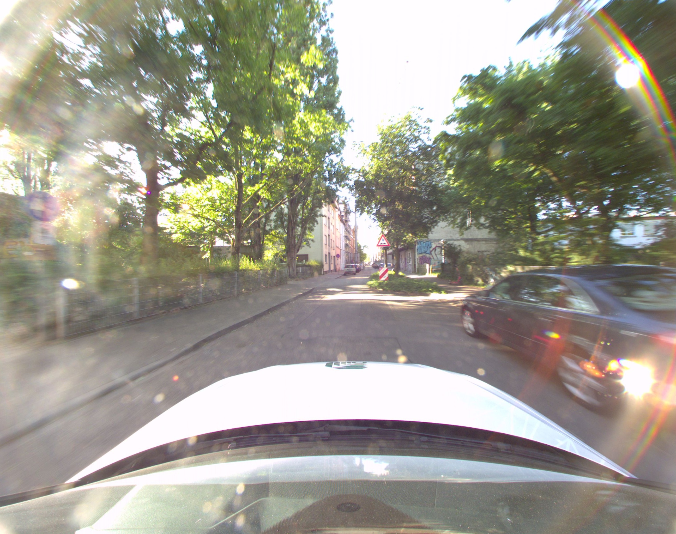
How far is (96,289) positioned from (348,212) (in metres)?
14.6

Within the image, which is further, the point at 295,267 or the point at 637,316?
the point at 295,267

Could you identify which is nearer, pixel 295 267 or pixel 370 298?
pixel 370 298

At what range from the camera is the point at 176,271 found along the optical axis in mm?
8500

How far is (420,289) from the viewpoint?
490 inches

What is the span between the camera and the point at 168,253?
83.4 feet

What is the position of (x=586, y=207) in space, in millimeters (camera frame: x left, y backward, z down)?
(-8918, -9245, -2097)

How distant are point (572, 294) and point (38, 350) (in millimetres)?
8304

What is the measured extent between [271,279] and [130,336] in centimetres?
1059

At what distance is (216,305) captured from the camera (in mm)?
9189

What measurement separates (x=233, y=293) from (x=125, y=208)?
1037 inches

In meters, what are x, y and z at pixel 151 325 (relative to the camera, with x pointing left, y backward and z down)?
(4.71, -6.23, 1.46)

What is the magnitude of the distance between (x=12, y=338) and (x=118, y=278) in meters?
2.13

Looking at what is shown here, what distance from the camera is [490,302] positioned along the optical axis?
438 centimetres

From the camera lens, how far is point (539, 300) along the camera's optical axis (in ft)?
11.8

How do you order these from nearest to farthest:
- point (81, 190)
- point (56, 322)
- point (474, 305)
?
point (474, 305), point (56, 322), point (81, 190)

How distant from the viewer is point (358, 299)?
10903 mm

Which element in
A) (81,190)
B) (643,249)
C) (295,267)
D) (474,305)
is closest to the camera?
(474,305)

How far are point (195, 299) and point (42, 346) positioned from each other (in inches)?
164

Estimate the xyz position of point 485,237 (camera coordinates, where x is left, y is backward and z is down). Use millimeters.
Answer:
(-17218, -30444, -3345)

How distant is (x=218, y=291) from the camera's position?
33.7 ft

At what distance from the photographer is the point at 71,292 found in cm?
510

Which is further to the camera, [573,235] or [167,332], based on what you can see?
[573,235]
